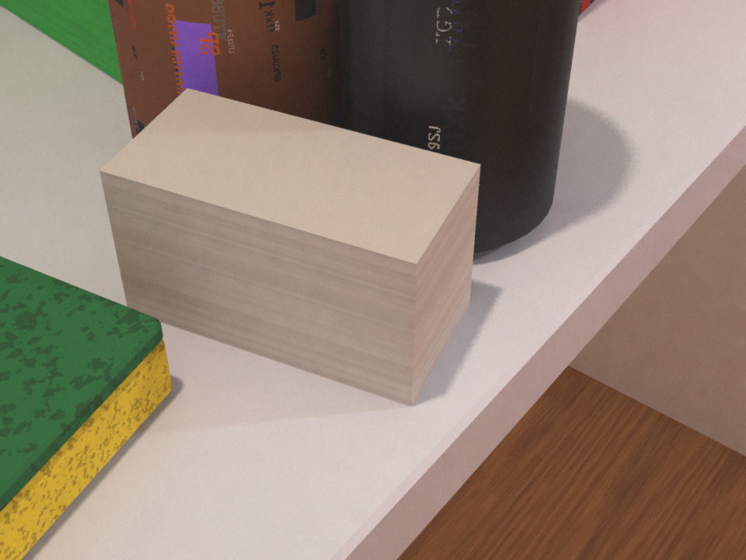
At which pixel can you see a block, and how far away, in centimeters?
(295, 239), 27.7 centimeters

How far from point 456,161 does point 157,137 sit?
0.082 meters

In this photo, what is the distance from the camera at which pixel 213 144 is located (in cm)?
30.1

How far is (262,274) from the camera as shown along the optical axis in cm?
29.0

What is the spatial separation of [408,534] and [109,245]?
0.133 metres

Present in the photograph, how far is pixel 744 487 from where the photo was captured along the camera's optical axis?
1.300m

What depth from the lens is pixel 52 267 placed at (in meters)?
0.341

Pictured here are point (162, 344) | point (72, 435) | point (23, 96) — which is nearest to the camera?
point (72, 435)

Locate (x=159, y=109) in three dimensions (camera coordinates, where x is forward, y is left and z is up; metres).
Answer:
(0.348, 0.067, 0.054)

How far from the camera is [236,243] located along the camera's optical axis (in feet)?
0.942

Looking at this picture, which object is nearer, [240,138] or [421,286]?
[421,286]

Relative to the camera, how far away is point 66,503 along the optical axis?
0.271 metres

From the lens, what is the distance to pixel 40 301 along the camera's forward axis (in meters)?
0.291

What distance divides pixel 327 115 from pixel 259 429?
11.3 centimetres

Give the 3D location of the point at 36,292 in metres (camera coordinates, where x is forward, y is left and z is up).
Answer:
(0.293, 0.089, -0.003)

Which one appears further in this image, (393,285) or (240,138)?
(240,138)

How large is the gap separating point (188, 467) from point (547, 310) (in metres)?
0.115

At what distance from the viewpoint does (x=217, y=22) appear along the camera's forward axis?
32.0 centimetres
